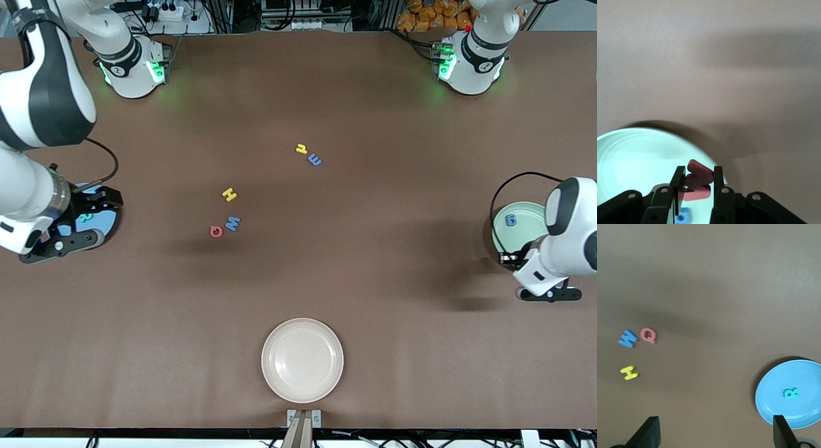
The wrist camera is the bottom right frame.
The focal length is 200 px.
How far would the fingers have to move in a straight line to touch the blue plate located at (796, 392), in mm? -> 380
